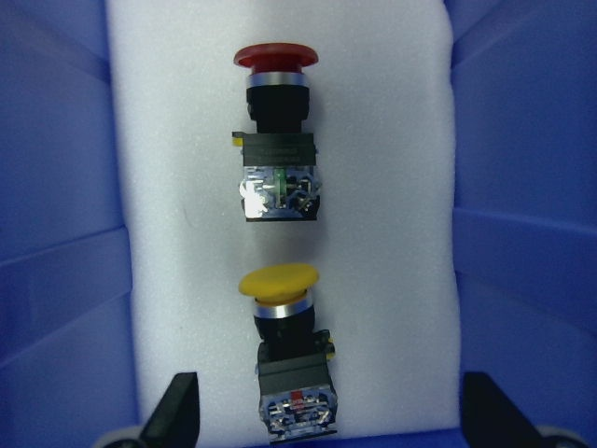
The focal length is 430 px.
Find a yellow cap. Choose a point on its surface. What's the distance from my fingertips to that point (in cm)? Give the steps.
Where the fingertips would meet: pixel (334, 381), depth ≈ 16.0 cm
Yellow cap: pixel (276, 285), depth ≈ 19.8 cm
Ahead = object depth - fingertip depth = 19.8 - 16.0 = 3.8 cm
Right of the fingertips ≈ -2.4 cm
Down from the fingertips ≈ -3.0 cm
Straight-line distance = sqrt(ahead^2 + right^2 + down^2) = sqrt(3.8^2 + (-2.4)^2 + (-3.0)^2) = 5.4 cm
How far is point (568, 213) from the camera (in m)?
0.136
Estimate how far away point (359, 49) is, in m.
0.219
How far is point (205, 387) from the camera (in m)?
0.231
